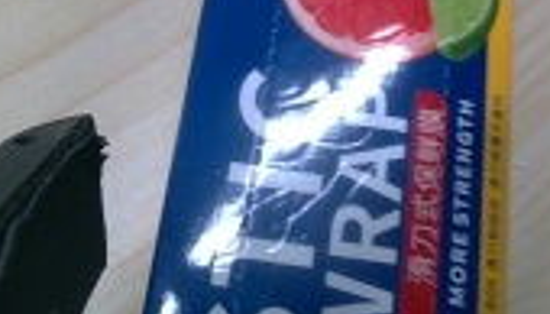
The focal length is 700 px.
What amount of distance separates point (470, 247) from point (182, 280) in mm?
41

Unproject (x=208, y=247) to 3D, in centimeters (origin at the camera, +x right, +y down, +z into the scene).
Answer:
(-0.9, 1.2, 9.8)

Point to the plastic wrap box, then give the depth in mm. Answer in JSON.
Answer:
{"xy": [338, 192], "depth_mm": 101}

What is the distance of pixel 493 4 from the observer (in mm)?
113

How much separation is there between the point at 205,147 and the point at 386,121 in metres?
0.03

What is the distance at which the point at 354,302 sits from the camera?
0.10m

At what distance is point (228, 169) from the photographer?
0.10 m

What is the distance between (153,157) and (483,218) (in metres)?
0.08

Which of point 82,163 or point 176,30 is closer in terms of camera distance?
point 82,163

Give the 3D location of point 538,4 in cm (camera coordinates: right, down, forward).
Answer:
(6.8, -3.9, 17.7)

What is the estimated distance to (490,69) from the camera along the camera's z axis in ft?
0.36

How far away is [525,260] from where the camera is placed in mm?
158

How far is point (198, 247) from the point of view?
0.322 ft

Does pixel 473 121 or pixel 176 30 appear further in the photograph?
pixel 176 30

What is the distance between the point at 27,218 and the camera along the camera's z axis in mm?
77

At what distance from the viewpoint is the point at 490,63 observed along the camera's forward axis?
110 millimetres

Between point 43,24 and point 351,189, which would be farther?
point 43,24

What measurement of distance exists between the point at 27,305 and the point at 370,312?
1.76 inches
